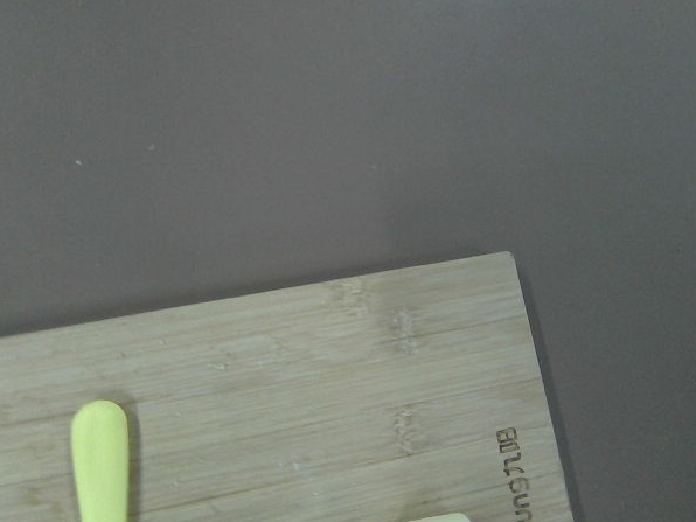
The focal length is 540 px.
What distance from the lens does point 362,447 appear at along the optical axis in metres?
0.249

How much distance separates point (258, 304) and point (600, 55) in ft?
0.796

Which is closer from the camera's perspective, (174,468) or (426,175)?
(174,468)

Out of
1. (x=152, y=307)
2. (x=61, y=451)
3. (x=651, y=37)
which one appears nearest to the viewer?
(x=61, y=451)

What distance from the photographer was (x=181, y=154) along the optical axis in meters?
0.276

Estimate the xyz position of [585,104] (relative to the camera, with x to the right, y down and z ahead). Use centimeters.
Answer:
(13.5, -8.9, 30.9)

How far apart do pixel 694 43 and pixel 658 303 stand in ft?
0.530

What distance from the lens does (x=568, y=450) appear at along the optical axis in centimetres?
27.5

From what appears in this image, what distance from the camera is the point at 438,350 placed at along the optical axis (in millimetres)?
261

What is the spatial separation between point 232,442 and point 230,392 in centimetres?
2.1

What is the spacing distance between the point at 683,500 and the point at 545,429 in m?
0.091

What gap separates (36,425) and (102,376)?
3.3 centimetres

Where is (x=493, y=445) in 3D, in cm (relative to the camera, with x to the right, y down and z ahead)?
(6.9, 8.7, 25.6)

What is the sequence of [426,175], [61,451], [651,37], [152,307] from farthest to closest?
1. [651,37]
2. [426,175]
3. [152,307]
4. [61,451]

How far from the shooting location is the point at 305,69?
291 millimetres

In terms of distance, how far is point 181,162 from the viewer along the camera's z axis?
275 millimetres

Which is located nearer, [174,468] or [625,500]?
[174,468]

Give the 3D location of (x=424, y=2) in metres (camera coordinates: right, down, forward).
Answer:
(0.043, -0.146, 0.307)

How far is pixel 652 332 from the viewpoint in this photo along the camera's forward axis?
291mm

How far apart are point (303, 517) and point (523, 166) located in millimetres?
210

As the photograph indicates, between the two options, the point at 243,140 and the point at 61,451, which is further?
the point at 243,140

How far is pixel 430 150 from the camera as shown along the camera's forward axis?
292 millimetres

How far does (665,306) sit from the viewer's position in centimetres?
29.5
